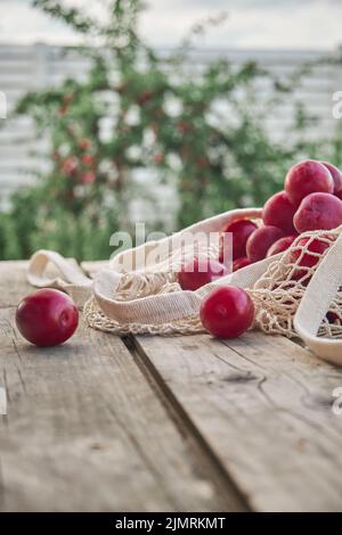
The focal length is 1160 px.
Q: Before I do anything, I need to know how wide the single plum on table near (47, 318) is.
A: About 4.4 centimeters.
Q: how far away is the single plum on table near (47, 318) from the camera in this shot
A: About 80.8 centimeters.
